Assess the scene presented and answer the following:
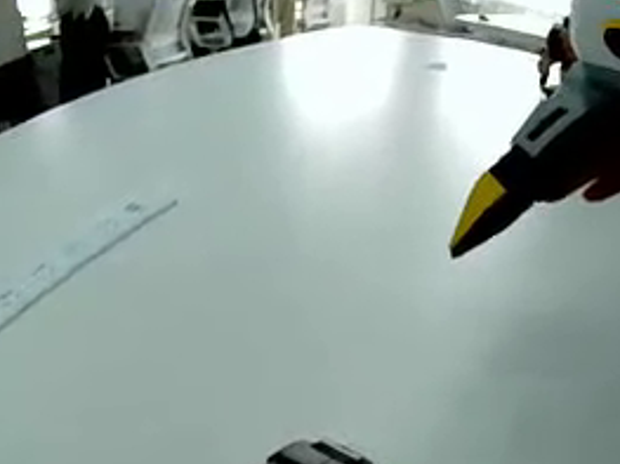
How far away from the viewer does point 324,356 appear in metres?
0.316

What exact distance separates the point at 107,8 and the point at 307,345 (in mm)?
3441

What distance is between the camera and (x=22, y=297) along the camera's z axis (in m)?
0.385

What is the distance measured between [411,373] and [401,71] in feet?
2.922

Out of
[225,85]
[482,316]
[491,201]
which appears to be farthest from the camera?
[225,85]

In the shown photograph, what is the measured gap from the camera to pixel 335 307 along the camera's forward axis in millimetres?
358

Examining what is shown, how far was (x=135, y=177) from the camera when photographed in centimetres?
57.8

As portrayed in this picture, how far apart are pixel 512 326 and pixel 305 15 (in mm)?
4965

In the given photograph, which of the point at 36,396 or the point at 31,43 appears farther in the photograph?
the point at 31,43

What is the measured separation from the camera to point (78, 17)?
9.513 feet

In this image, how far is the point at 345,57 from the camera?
1.188 metres

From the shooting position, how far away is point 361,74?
1.026m

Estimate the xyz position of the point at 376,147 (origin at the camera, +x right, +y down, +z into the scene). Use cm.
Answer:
(8.2, -11.1, 63.8)

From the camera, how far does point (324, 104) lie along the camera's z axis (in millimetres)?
808

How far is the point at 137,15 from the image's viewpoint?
317.9 cm

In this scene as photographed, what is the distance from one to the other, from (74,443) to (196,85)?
0.816 m

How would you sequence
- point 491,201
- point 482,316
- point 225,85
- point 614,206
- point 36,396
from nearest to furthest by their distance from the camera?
1. point 491,201
2. point 36,396
3. point 482,316
4. point 614,206
5. point 225,85

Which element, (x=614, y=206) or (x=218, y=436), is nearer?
(x=218, y=436)

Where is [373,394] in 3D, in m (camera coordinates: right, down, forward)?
(0.037, 0.097, 0.286)

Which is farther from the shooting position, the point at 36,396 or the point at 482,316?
the point at 482,316

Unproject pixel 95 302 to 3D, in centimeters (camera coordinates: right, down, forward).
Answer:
(-17.3, 4.9, 37.5)

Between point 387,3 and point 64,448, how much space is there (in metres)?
5.121

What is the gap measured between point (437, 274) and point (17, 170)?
2.010 ft
